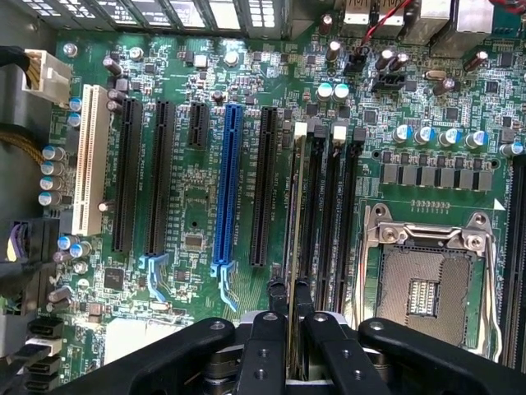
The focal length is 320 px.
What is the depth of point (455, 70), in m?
0.182
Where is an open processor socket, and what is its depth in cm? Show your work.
Location: (426, 289)
Edges: (357, 272), (495, 286)
Span in the image = √((495 − 357)² + (286 − 272)²) = 139 px
Real span ≈ 7.6 cm
Distance = focal length × real span ÷ span in the image = 320 × 7.6 ÷ 139 = 17.5 cm
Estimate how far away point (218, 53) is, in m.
0.192
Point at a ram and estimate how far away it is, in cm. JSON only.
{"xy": [294, 205], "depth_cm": 18.5}
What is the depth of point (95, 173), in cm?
18.5
